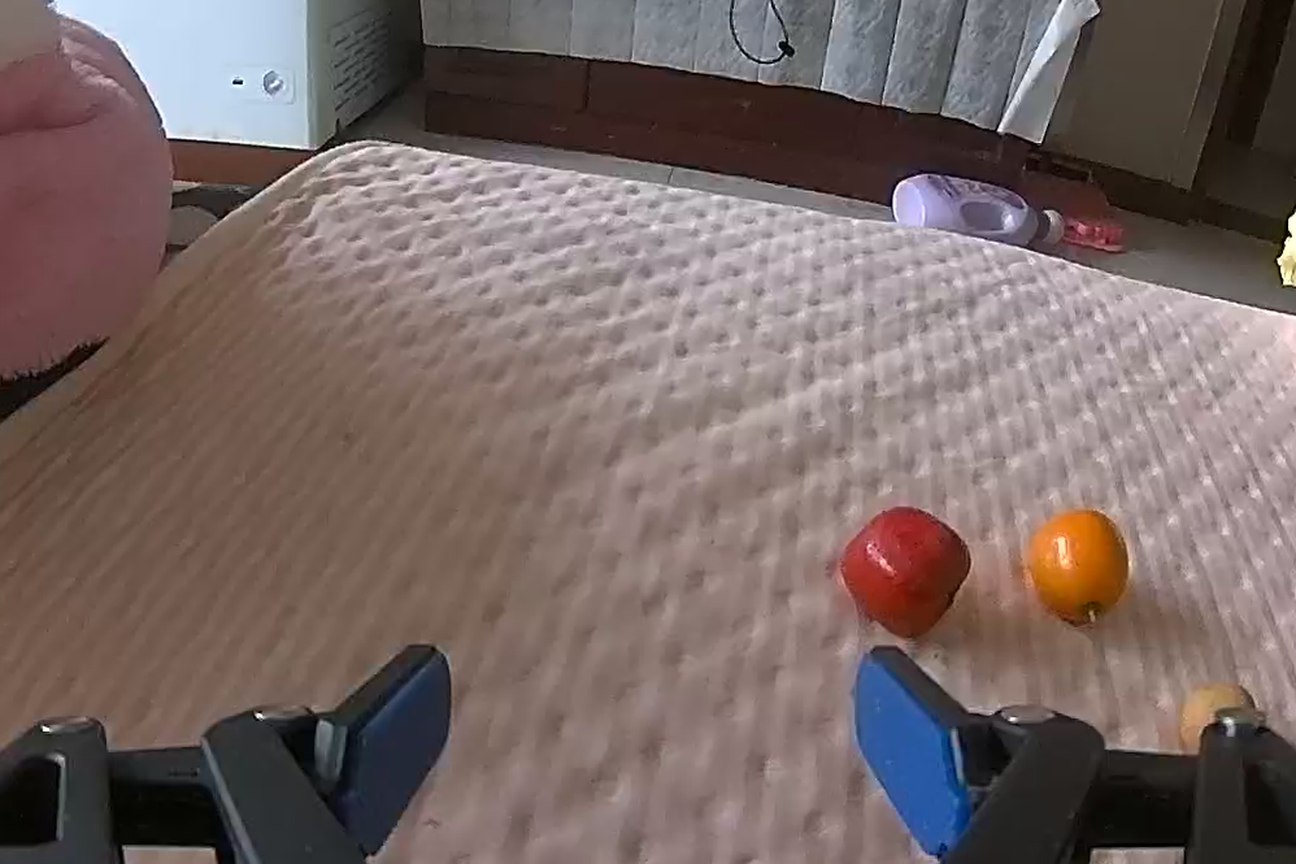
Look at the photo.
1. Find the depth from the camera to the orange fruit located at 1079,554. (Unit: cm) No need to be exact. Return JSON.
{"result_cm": 27}
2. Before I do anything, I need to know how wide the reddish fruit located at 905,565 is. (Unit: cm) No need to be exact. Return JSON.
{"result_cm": 3}
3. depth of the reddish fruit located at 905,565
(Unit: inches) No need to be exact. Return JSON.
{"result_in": 10}
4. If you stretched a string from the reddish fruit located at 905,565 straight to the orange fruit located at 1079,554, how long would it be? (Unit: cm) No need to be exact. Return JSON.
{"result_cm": 6}
